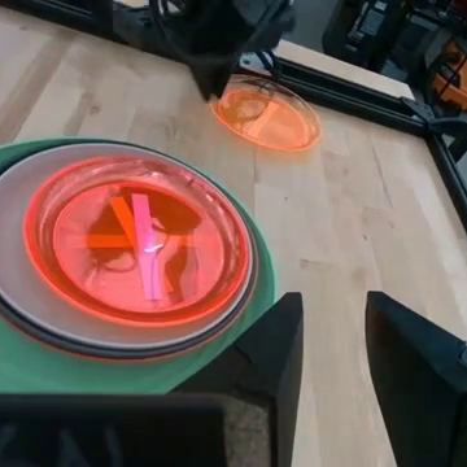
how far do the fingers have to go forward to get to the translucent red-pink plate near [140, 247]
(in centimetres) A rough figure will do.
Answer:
19 centimetres
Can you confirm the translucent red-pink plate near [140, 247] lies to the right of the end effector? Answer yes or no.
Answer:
no
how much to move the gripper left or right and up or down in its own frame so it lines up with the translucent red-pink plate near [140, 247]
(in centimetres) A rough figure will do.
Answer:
left 12 centimetres and down 6 centimetres
